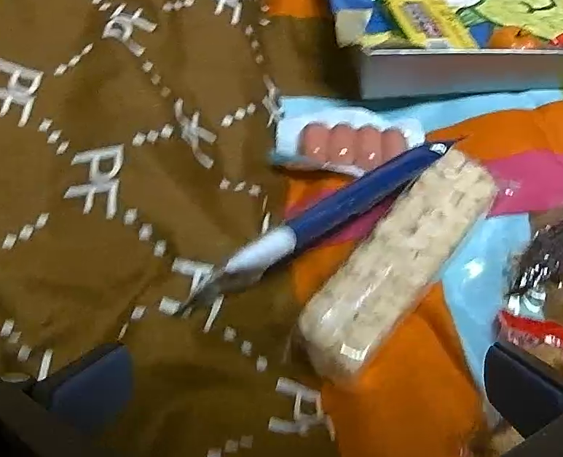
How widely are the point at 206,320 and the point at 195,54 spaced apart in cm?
15.8

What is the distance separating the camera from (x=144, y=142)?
239mm

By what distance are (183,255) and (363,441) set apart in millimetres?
104

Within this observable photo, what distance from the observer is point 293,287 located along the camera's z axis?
25.7cm

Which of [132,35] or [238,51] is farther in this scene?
[238,51]

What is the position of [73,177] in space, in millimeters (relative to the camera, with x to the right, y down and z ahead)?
(-93, -22, 232)

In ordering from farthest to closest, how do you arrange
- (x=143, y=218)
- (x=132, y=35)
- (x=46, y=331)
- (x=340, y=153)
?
1. (x=340, y=153)
2. (x=132, y=35)
3. (x=143, y=218)
4. (x=46, y=331)

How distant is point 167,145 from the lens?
0.809 ft

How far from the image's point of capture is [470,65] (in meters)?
0.313

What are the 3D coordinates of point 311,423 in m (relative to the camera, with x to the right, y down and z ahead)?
(0.011, 0.077, 0.206)

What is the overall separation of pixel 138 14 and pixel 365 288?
195 mm

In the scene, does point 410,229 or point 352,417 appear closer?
point 352,417

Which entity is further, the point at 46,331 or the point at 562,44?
the point at 562,44

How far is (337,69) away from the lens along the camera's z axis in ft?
1.204

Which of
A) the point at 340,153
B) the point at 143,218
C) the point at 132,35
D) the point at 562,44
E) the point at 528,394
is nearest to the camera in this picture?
the point at 528,394

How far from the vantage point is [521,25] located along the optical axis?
38.9 centimetres

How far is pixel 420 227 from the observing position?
9.57 inches

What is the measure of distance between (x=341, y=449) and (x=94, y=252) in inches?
4.99

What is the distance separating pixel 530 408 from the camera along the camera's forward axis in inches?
4.12

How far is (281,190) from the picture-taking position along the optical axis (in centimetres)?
30.1

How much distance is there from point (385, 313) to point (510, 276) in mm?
88

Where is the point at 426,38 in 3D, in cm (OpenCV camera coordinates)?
(9.8, -13.0, 34.7)

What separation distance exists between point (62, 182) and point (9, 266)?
0.047m
